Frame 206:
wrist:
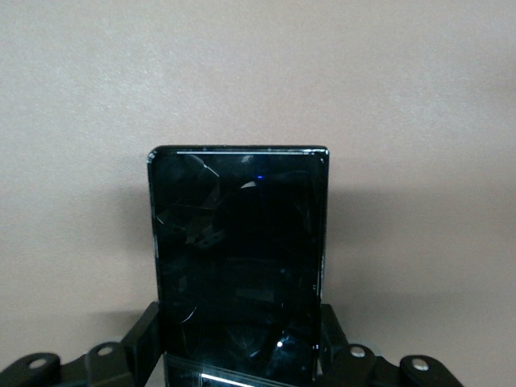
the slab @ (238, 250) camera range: 123 mm
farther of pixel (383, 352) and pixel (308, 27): pixel (383, 352)
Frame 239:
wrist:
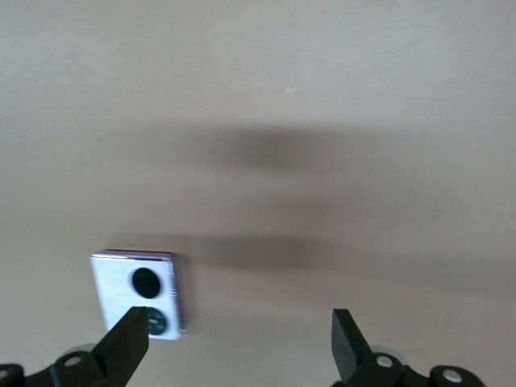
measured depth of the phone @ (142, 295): 282 mm
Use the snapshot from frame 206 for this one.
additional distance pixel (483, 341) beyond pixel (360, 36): 32 mm
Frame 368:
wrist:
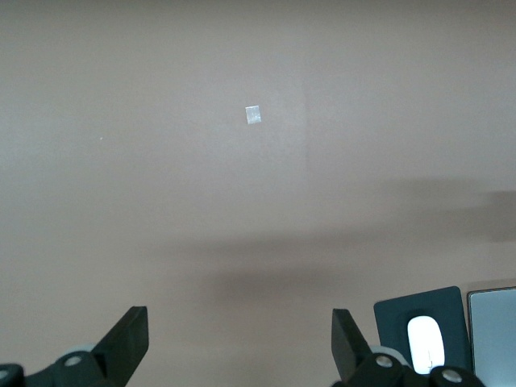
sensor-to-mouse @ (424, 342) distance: 570 mm
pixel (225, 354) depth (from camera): 598 mm
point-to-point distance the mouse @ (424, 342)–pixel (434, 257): 158 mm
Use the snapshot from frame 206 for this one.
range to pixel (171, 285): 129 mm
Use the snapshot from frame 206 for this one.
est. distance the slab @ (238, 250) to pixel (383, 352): 120 mm
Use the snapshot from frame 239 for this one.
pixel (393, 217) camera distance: 237 mm
